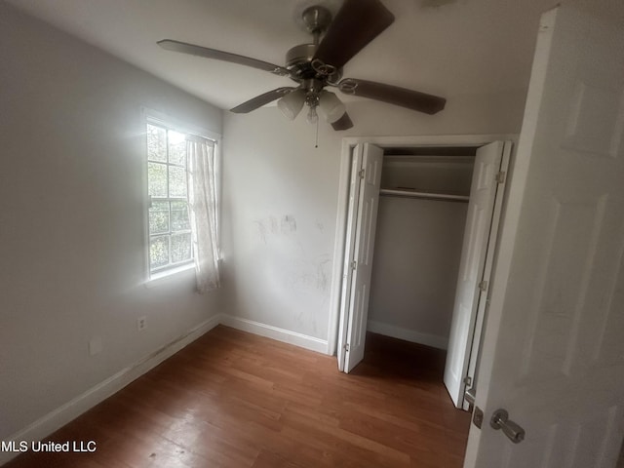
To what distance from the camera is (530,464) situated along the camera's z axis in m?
0.72

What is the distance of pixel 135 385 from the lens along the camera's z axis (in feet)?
6.28

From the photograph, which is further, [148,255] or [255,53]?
[148,255]

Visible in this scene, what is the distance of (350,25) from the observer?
2.71 feet

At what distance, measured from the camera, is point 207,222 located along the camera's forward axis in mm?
2445

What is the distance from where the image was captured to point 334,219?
229 cm

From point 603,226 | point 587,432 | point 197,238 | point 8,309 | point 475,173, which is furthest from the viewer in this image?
point 197,238

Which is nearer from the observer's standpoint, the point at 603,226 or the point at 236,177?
the point at 603,226

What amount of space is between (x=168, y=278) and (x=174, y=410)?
101cm

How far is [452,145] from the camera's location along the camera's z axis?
6.20 ft

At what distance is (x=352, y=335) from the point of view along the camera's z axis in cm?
217

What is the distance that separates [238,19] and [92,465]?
8.04 feet

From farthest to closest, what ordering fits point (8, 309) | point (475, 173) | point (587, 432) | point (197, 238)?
1. point (197, 238)
2. point (475, 173)
3. point (8, 309)
4. point (587, 432)

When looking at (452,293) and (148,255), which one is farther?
(452,293)

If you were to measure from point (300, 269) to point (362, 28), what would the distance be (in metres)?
1.99

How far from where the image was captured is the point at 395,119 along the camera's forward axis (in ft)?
6.59

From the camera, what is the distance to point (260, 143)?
8.05 feet

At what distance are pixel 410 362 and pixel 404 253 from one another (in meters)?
1.10

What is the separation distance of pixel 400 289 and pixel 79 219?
2.86 meters

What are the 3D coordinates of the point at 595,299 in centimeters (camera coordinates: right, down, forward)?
(76, 18, 66)

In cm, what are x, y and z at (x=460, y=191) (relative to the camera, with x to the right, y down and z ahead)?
(153, -44, 252)

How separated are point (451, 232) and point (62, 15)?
3.20 m

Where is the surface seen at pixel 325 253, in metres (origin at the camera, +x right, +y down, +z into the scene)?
(0.13, 0.19, 2.38)
